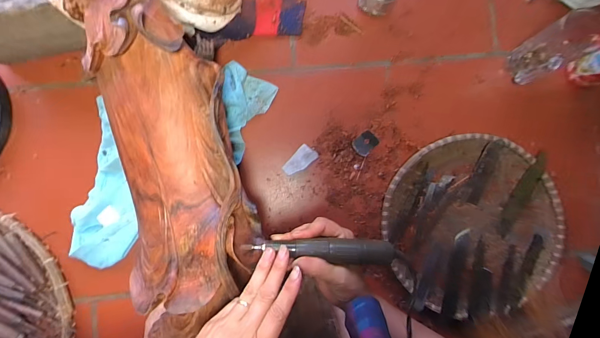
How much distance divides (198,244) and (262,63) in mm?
375

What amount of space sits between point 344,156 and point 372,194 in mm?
90

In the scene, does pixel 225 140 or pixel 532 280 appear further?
pixel 532 280

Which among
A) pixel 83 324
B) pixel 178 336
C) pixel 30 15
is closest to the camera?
pixel 178 336

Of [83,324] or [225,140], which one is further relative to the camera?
[83,324]

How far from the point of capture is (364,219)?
1.857 feet

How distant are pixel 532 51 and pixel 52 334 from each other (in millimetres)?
1042

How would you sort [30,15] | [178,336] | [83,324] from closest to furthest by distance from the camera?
[178,336]
[30,15]
[83,324]

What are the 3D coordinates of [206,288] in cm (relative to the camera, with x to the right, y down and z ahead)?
(-10.7, 13.6, 33.5)

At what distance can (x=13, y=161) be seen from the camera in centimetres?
55.6

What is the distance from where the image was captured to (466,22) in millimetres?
584

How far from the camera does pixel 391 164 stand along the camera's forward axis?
0.57 m

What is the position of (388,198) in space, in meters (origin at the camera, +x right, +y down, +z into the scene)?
(0.163, 0.054, 0.541)

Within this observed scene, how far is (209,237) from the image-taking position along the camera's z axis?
0.34 meters

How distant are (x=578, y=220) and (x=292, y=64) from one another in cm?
59.3

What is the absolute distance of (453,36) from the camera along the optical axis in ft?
1.97

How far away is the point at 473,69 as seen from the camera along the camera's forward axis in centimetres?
58.0

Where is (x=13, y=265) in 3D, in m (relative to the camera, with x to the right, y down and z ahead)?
(-0.516, 0.173, 0.528)

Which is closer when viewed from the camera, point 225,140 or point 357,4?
point 225,140

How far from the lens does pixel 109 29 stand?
34.1 cm

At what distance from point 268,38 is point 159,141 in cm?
32.4

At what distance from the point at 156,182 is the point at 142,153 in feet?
0.13

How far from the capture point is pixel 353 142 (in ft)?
1.84
